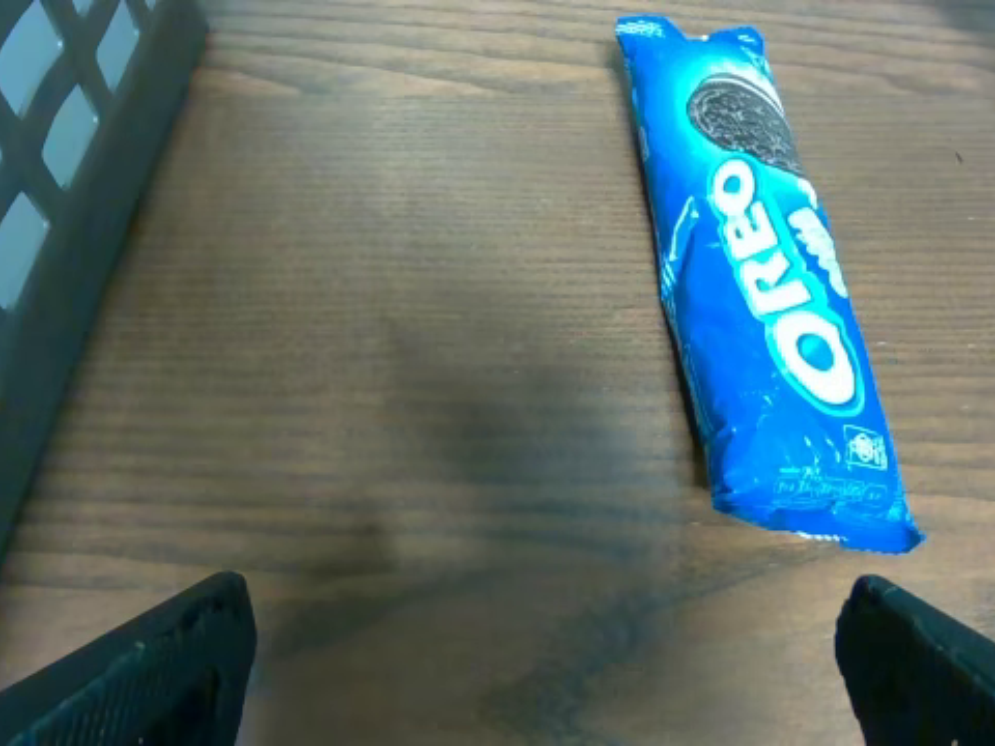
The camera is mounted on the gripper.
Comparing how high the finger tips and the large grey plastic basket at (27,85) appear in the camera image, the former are lower.
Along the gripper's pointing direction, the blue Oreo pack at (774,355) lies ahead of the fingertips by 9.4 cm.
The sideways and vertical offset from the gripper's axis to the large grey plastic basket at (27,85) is 11.2 cm left and 6.5 cm up.
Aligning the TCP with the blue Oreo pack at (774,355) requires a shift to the right.
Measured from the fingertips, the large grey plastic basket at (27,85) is 15.6 cm away.
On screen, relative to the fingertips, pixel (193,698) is lower.
